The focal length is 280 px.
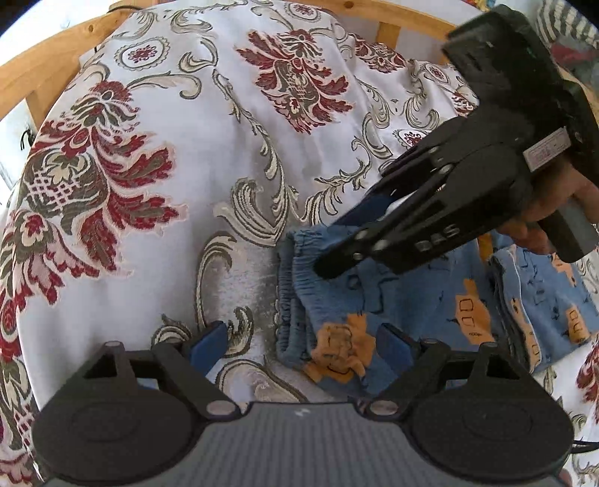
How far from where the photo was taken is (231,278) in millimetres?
156

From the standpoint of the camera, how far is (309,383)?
0.169 m

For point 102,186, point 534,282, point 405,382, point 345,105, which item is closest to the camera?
point 405,382

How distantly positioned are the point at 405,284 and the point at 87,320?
19.9 centimetres

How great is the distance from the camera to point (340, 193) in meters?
0.277

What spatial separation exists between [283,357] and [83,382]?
0.124 meters

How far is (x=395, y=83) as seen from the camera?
40.2 centimetres

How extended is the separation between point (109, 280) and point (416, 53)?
0.737 meters

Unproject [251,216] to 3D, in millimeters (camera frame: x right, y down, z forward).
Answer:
(-34, -27, 181)

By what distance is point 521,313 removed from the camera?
0.214 m

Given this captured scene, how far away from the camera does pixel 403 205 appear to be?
0.137m

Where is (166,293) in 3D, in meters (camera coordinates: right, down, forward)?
(-0.067, 0.018, 0.125)

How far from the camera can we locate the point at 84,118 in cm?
13.7

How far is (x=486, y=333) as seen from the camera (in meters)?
0.210

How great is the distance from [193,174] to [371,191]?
0.398 ft

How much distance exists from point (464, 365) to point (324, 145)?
276 mm

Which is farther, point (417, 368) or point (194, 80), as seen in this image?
point (194, 80)

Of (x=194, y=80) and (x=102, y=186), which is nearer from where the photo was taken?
(x=102, y=186)

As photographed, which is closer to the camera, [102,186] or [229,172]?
[102,186]

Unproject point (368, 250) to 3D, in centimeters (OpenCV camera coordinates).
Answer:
(3.7, -0.5, 15.4)

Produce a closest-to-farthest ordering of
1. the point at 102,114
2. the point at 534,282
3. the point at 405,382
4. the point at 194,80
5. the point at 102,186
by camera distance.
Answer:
the point at 405,382 < the point at 102,186 < the point at 102,114 < the point at 194,80 < the point at 534,282

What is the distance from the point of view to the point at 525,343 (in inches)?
7.92
